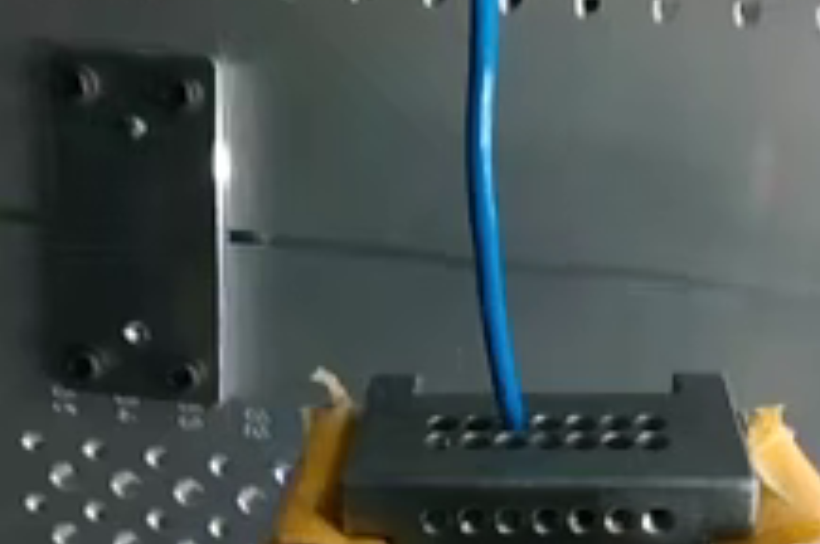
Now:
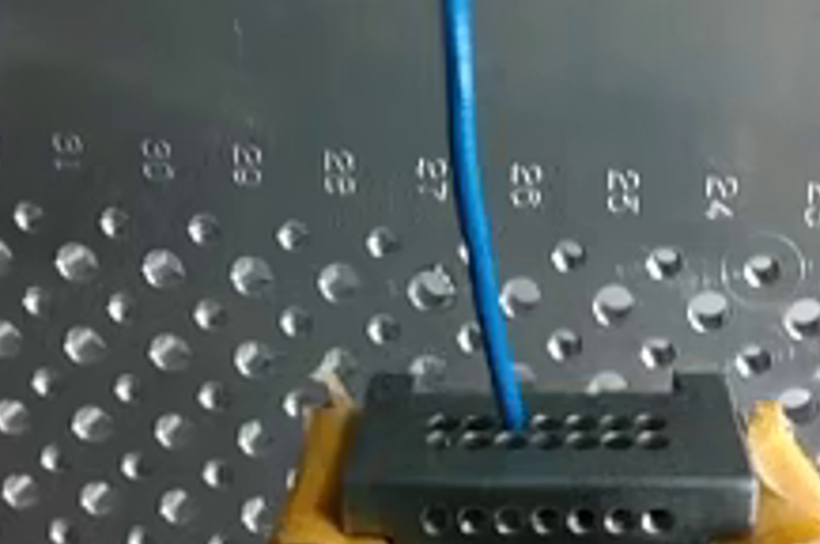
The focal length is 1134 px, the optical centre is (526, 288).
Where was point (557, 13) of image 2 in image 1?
[695, 352]
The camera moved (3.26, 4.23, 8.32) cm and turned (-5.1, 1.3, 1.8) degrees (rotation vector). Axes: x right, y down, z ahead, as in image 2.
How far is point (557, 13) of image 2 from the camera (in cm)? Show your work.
Match in image 1: (695, 352)
Lens distortion: small
Without the rotation = (695, 352) rotated by (5.1, -1.3, -1.8) degrees = (669, 246)
Disparity in y = 246 − 13 = 233 px
Pixels from centre = 246 − 288 = -42 px
Depth = (focal length × move down − pixels from centre × move ahead) ÷ disparity = (1134 × 4.23 − (-42) × 8.32) ÷ 233 = (4796.82 − (-349.44)) ÷ 233 = 5146.26 ÷ 233 = 22.1 cm
